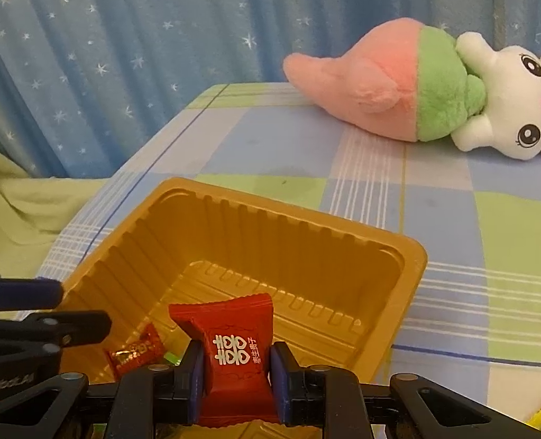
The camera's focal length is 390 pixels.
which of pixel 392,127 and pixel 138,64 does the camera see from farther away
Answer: Pixel 138,64.
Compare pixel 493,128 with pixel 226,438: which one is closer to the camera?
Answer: Pixel 226,438.
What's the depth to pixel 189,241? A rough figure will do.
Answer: 326 mm.
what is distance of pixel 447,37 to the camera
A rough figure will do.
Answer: 359 mm.
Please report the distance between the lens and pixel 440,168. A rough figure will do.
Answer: 381 mm.
